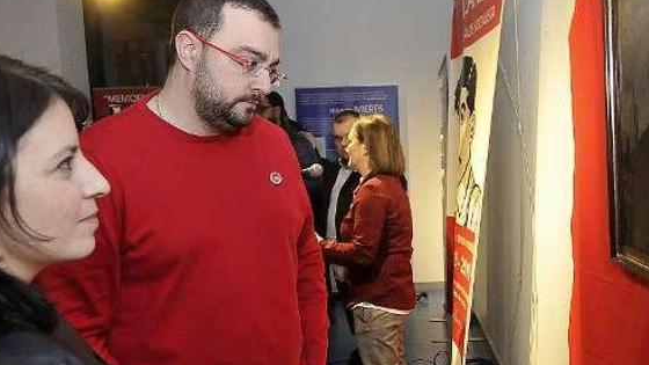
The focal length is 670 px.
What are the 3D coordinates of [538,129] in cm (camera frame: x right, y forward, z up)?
(87, 270, 22)

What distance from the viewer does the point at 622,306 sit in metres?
1.69

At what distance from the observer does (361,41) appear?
6136mm

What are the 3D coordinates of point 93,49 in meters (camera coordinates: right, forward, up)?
(-2.27, 6.65, 1.31)

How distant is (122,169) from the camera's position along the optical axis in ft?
4.40

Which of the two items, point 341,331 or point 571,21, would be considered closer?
point 571,21

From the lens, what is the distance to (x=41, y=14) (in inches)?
245

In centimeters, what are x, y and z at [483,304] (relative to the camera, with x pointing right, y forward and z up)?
(118, 489, -90)

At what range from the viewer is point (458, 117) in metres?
3.09

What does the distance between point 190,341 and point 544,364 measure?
182cm

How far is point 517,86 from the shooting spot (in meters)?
3.12

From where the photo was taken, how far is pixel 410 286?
9.44 ft

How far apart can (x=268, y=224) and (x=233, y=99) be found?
28 cm

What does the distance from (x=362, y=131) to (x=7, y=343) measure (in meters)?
2.39

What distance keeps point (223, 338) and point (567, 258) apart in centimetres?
138

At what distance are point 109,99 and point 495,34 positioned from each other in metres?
4.89

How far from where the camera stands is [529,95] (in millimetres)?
2889

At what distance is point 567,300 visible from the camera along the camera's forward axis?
229cm

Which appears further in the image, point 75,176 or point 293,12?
point 293,12

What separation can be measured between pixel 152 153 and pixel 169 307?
1.05 ft

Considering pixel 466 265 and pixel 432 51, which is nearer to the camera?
pixel 466 265

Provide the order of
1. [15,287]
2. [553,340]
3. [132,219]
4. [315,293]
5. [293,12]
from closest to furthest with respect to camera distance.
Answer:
1. [15,287]
2. [132,219]
3. [315,293]
4. [553,340]
5. [293,12]

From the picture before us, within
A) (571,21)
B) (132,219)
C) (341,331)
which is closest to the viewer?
(132,219)
